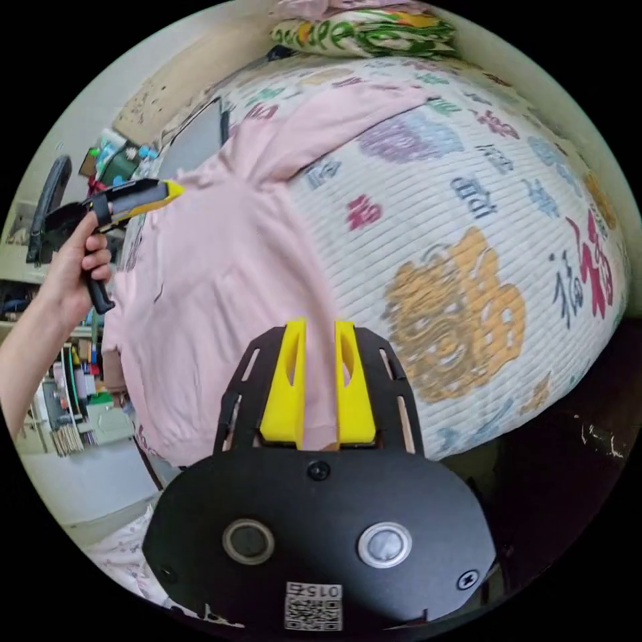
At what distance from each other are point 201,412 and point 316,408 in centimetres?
20.4

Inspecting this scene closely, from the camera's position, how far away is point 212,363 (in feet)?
0.774

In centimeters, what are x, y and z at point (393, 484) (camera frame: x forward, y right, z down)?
(4.0, 2.0, 4.4)

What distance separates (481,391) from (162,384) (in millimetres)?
525

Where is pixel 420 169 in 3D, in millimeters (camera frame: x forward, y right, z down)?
(164, 122, -193)

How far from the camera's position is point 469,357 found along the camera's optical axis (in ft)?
0.514

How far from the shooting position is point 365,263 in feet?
0.627

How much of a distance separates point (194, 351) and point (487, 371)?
385mm

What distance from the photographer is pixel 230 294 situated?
21.7 centimetres

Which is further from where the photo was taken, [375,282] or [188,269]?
[188,269]

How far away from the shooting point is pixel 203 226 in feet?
0.832

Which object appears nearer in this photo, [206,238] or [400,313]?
[400,313]

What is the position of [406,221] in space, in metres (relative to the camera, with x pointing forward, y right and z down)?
(0.175, 0.092, -0.114)

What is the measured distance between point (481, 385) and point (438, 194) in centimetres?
21.7

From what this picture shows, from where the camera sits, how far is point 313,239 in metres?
0.210

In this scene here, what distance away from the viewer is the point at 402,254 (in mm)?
178

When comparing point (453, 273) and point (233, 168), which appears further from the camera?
point (233, 168)

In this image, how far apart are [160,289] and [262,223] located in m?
0.260

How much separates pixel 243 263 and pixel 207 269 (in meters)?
0.071

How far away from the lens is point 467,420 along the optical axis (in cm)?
15.5

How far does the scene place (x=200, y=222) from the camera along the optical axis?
257 mm
